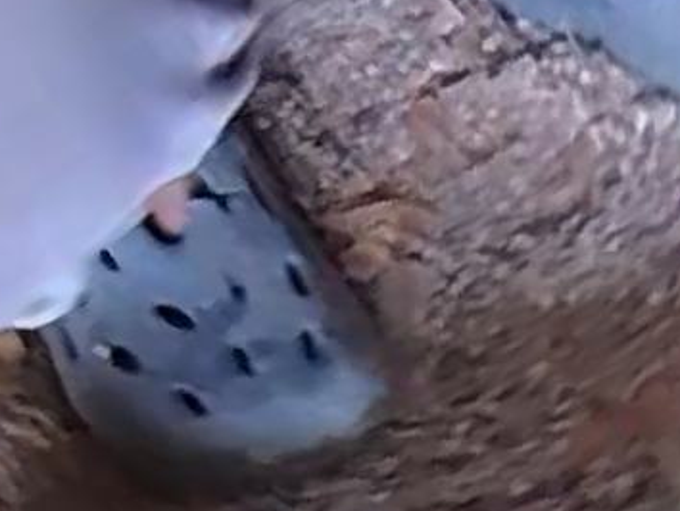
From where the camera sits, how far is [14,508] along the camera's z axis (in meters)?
0.594

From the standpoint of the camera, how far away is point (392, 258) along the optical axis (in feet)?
2.109

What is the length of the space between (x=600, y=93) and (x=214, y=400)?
235 millimetres

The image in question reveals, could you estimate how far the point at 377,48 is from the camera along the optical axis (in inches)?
27.47

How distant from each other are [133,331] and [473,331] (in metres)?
0.144

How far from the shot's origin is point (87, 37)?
0.246m

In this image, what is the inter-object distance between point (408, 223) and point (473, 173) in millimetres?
39

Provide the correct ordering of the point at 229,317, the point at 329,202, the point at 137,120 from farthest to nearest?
the point at 329,202 → the point at 229,317 → the point at 137,120

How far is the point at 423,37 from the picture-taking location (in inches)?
27.50

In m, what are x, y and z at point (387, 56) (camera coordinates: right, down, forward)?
(0.023, -0.094, 0.696)

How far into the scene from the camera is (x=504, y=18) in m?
0.694

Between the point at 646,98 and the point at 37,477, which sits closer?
the point at 37,477

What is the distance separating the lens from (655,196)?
0.646 meters

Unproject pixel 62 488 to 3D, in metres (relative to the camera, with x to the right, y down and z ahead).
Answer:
(-0.115, 0.097, 0.598)

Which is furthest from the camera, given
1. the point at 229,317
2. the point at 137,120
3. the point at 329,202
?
the point at 329,202

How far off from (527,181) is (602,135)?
0.130 feet

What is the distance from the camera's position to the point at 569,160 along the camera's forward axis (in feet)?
2.152

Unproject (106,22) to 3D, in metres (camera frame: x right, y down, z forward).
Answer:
(-0.039, -0.039, 0.252)

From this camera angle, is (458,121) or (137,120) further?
(458,121)

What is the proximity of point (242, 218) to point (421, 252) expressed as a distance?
0.092 m

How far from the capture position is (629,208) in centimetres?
64.5

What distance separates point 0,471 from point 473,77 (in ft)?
0.909
